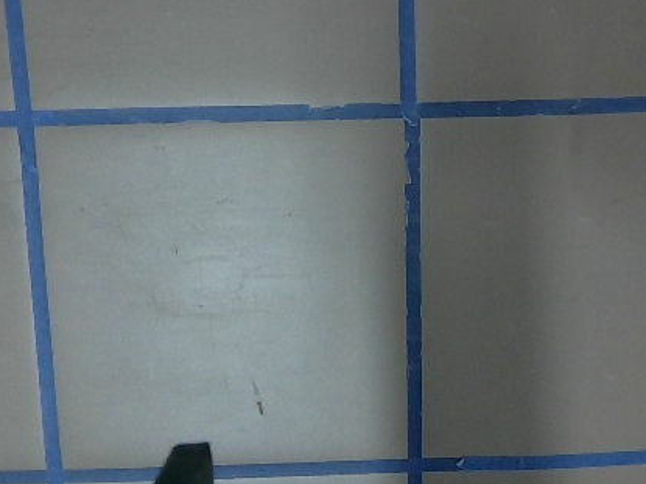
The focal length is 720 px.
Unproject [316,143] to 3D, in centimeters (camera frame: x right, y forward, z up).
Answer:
(-0.4, 45.4, 6.2)

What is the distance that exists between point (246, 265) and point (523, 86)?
0.210 m

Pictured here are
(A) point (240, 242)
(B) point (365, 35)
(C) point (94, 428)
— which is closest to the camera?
(B) point (365, 35)

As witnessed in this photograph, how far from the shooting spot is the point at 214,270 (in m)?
0.475

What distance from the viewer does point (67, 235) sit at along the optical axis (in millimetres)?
474

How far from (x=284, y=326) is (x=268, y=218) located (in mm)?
72

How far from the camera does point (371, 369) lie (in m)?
0.484

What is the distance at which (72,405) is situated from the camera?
0.498m

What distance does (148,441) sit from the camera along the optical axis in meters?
0.501

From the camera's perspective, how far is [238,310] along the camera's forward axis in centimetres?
47.9

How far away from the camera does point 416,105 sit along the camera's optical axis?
44.6 cm

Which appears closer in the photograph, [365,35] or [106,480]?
[365,35]

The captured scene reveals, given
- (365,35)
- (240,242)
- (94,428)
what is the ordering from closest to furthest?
(365,35) < (240,242) < (94,428)

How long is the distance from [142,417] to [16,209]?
0.159 m

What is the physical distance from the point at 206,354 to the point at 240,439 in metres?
0.064

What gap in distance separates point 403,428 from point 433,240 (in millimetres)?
130

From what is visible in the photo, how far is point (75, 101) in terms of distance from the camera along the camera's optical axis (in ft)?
1.496

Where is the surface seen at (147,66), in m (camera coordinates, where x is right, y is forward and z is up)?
(-0.109, 0.449, 0.109)

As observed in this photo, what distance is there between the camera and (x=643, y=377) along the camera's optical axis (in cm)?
47.7

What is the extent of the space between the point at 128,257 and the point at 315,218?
0.123 meters

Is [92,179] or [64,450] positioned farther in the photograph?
[64,450]

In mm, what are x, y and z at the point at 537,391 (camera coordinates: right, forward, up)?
(144, 482, -100)
